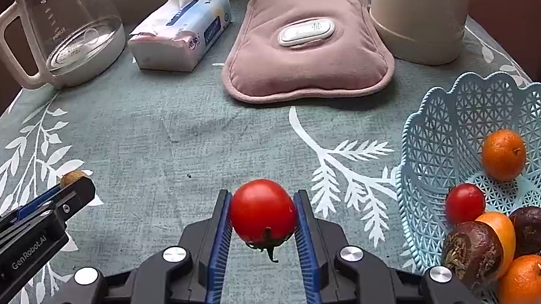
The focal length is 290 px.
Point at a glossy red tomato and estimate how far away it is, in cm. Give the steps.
Position in the image: (262, 210)
Opposite edges: (236, 190), (289, 236)
Size in the image = √((289 − 236)² + (236 − 190)²) = 70 px
Physical size ≈ 2.6 cm
Distance from the camera = focal length × physical size ÷ size in the image = 290 × 2.6 ÷ 70 = 10.8 cm
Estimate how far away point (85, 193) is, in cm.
17.6
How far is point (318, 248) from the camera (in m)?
0.08
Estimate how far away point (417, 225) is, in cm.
14.3
